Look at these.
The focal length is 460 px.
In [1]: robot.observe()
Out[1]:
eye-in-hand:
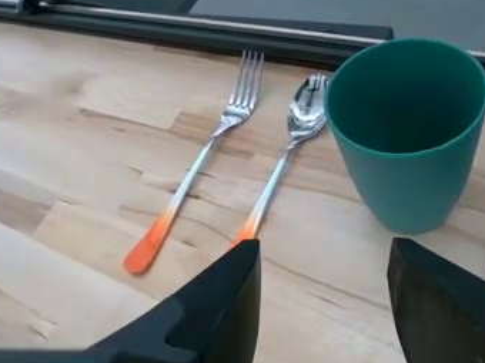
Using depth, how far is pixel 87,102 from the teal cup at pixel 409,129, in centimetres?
Around 32.8cm.
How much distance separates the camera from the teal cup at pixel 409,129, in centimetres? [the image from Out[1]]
Maybe 27.1cm.
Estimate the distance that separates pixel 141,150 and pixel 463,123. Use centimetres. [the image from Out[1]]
Looks like 26.5cm.
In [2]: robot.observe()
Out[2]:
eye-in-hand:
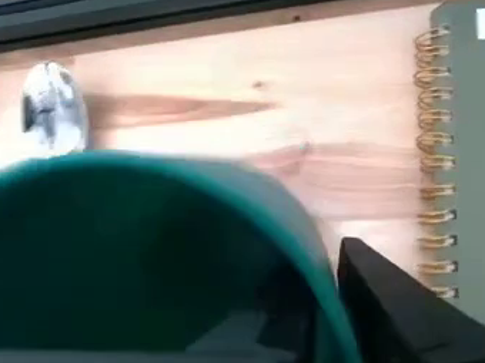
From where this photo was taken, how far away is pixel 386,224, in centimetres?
I'd estimate 16.3cm.
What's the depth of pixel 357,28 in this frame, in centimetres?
Estimated at 18.6cm.
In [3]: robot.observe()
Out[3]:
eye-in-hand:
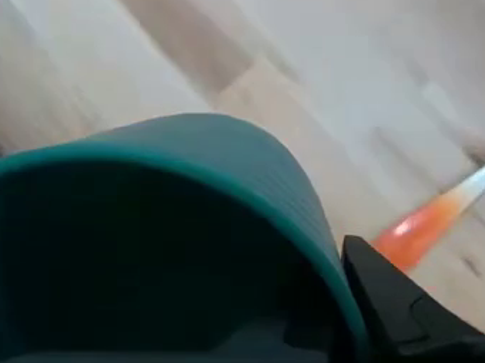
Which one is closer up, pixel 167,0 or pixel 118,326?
That would be pixel 118,326.
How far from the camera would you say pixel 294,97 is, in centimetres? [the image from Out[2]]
Roughly 18.9cm from the viewpoint.
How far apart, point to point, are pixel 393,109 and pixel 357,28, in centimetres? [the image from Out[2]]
My estimate is 3.9cm.
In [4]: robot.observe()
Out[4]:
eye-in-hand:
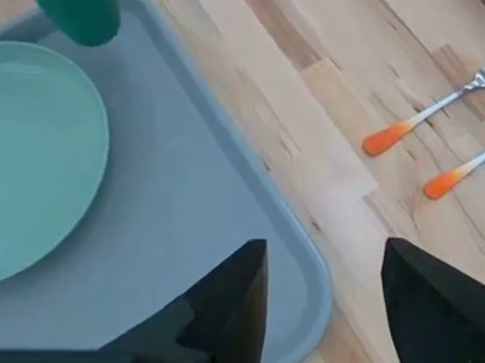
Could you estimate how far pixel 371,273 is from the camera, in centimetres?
Around 41.0cm.
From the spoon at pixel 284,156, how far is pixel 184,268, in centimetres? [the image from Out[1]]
It comes to 11.0cm.
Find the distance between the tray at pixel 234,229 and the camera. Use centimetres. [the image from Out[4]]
43.6cm or so.
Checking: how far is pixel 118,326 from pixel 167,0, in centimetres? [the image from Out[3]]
Roughly 17.1cm.
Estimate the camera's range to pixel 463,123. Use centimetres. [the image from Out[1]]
24.0cm or so.
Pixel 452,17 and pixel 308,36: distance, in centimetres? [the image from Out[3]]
Just about 6.9cm.
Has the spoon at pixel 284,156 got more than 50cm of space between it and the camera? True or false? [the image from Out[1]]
false
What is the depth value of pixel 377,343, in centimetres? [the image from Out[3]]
Around 6.7cm.
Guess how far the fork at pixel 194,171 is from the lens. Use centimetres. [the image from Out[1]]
37.0cm or so.
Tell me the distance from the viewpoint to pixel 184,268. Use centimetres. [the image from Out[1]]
Around 32.7cm.
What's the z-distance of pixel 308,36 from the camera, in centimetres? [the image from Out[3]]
22.3cm or so.
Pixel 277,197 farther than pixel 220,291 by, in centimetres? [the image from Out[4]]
That's about 34.4cm.
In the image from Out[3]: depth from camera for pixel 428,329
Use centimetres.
Maybe 6.2cm.
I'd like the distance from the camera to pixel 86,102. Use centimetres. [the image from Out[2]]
22.7cm, roughly.
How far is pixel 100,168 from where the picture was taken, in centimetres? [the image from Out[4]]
It's about 44.8cm away.
